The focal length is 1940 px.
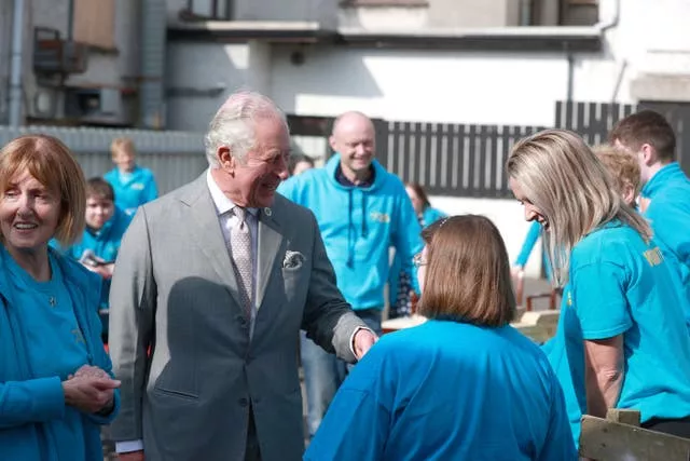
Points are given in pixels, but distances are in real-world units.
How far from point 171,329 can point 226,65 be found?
29.0 m

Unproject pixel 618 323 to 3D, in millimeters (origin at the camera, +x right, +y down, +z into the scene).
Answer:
(913, 310, 6484)

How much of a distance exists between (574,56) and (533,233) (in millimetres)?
15740

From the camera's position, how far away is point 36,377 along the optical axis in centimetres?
590

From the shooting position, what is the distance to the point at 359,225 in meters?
12.5

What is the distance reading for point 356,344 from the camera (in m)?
7.20

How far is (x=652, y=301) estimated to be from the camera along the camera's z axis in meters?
6.59

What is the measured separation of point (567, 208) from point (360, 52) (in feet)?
94.8

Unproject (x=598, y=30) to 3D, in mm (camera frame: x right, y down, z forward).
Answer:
(4238, -3329, 32389)

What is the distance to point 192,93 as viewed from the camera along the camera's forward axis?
36.2 meters

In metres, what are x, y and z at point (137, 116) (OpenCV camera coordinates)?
(-3.84, -2.12, 35.94)

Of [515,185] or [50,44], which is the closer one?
[515,185]

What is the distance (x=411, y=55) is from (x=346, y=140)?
2248 centimetres

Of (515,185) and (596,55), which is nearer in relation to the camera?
(515,185)

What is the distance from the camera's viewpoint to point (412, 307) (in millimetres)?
15584

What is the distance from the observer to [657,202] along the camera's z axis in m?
8.93

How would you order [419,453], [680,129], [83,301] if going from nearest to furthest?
[419,453] → [83,301] → [680,129]

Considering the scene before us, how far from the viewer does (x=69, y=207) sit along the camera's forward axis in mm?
6270

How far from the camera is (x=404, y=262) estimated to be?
1328cm

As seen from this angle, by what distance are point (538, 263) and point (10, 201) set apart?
25598mm

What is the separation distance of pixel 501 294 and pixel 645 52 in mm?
27746

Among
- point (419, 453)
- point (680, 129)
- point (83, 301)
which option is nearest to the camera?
point (419, 453)

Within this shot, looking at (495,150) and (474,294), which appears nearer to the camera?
(474,294)
